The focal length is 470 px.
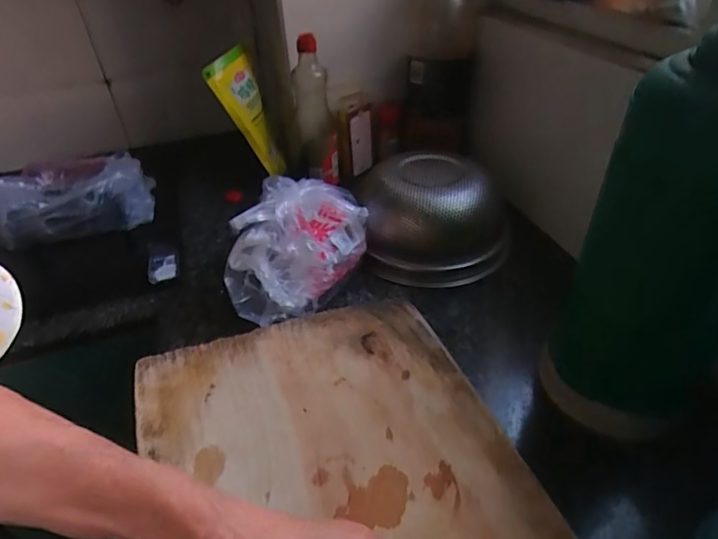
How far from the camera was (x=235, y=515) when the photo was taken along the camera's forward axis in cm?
25.5

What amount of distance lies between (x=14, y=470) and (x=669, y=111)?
0.44m

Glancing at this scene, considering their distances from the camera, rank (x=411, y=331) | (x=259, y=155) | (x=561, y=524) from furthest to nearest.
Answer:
(x=259, y=155) > (x=411, y=331) > (x=561, y=524)

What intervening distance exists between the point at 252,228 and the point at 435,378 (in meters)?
0.25

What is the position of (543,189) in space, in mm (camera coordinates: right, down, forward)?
(333, -145, 868)

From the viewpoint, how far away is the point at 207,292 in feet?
1.97

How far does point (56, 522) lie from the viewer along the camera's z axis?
25.2 cm

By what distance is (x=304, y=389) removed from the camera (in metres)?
0.44

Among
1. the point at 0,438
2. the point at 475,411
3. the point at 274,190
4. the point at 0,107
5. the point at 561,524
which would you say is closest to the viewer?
the point at 0,438

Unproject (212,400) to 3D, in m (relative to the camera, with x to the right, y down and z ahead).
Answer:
(-0.135, 0.122, 0.431)

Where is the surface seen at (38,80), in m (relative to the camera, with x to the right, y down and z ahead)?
(-0.606, -0.357, 0.866)

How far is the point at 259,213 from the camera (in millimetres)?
513

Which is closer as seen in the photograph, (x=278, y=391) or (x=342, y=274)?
(x=278, y=391)

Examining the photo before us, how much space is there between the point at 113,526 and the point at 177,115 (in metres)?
0.90

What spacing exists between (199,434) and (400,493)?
0.584 feet

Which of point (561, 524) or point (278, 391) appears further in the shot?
point (278, 391)

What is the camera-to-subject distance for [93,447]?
0.26 meters

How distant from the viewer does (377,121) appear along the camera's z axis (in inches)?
30.35

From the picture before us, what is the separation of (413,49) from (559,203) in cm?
38.9

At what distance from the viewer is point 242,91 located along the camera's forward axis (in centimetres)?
71.6

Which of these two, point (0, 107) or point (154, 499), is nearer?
point (154, 499)

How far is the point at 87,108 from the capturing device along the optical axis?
87.5cm

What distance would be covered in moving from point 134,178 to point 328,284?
39.8 centimetres
